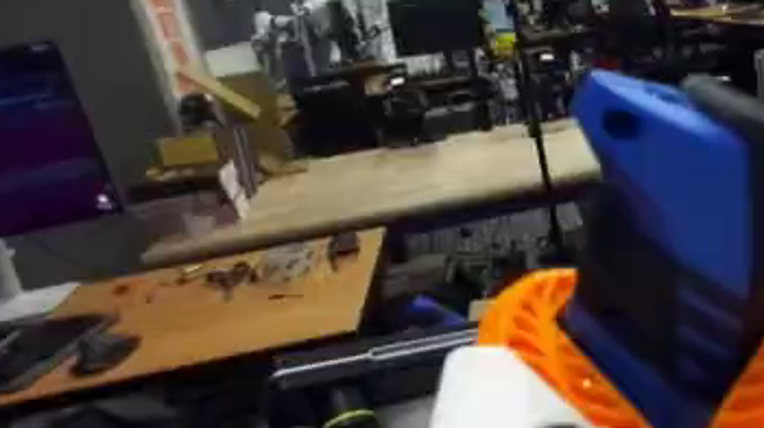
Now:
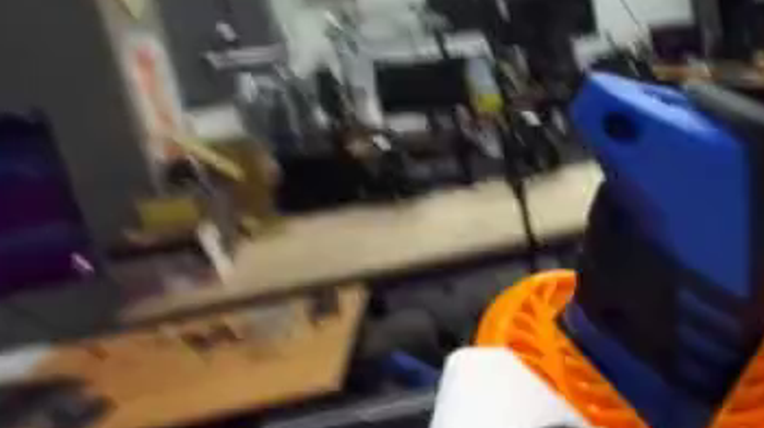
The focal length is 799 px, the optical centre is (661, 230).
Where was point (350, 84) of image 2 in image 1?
[364, 20]
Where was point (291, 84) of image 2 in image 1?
[305, 20]
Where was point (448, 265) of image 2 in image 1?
[465, 207]
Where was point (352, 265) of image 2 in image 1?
[370, 208]
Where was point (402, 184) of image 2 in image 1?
[419, 126]
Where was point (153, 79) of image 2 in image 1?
[166, 13]
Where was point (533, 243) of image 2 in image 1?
[550, 189]
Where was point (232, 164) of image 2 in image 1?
[249, 103]
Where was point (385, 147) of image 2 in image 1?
[400, 86]
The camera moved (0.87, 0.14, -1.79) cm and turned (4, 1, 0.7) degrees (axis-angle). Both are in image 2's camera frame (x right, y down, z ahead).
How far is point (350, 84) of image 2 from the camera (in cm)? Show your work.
In image 1: (364, 20)
Lens distortion: small
With the camera's turn undone = (364, 20) rotated by (-4, -1, -0.7) degrees = (351, 81)
Disparity in y = 81 - 84 = -3 px, too small to triangulate
Depth by eye ≈ 512.4 cm
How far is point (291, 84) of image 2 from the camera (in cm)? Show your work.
In image 1: (305, 20)
Lens distortion: small
With the camera's turn undone = (305, 20) rotated by (-4, -1, -0.7) degrees = (292, 82)
Disparity in y = 82 - 84 = -2 px, too small to triangulate
Depth by eye ≈ 486.0 cm
